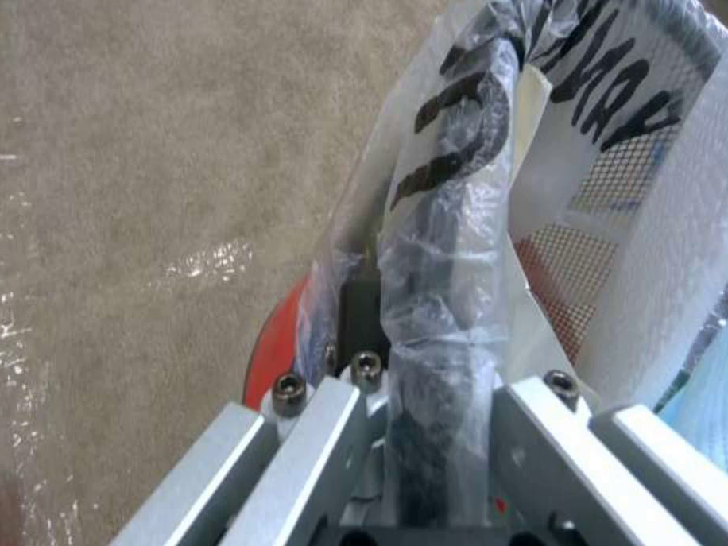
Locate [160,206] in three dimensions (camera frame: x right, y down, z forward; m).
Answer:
(-0.261, -0.064, 0.495)

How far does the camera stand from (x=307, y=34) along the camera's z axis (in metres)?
0.704

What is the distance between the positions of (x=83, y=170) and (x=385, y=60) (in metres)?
0.512

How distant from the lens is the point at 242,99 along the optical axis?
602mm

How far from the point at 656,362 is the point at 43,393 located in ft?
1.625

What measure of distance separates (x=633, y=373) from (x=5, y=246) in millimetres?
572

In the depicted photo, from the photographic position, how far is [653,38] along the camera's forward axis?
14.9cm

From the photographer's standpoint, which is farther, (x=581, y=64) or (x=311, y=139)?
(x=311, y=139)

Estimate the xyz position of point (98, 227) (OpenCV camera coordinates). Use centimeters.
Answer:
(-31.9, -4.1, 46.1)

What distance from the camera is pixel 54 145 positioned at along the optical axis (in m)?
0.483

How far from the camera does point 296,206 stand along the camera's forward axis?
0.555 m

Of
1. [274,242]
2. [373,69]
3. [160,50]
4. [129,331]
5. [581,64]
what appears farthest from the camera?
[373,69]

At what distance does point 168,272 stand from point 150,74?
25.7 cm

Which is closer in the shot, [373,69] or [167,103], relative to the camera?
[167,103]

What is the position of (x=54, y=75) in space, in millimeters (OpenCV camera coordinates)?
(-422, -202, 521)

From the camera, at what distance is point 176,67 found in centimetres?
58.8

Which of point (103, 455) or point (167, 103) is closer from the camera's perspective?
point (103, 455)

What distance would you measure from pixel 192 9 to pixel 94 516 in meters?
0.579

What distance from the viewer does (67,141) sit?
49.1cm

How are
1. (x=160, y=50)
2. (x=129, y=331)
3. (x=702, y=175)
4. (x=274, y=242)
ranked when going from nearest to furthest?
(x=702, y=175), (x=129, y=331), (x=274, y=242), (x=160, y=50)

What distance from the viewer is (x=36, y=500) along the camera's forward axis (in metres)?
0.354

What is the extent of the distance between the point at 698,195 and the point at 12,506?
51.4 centimetres

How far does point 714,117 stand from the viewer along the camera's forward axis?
127mm
